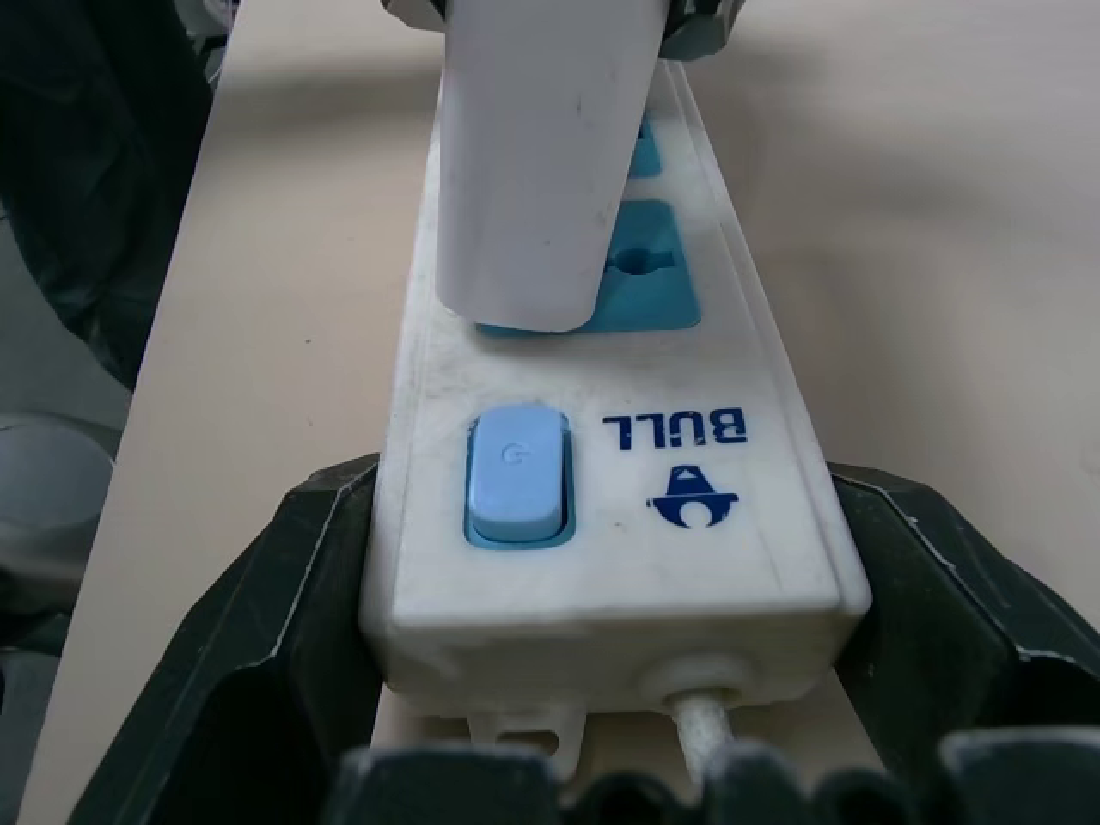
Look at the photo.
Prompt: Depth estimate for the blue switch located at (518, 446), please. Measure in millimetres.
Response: 81

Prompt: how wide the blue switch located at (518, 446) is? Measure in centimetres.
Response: 1.1

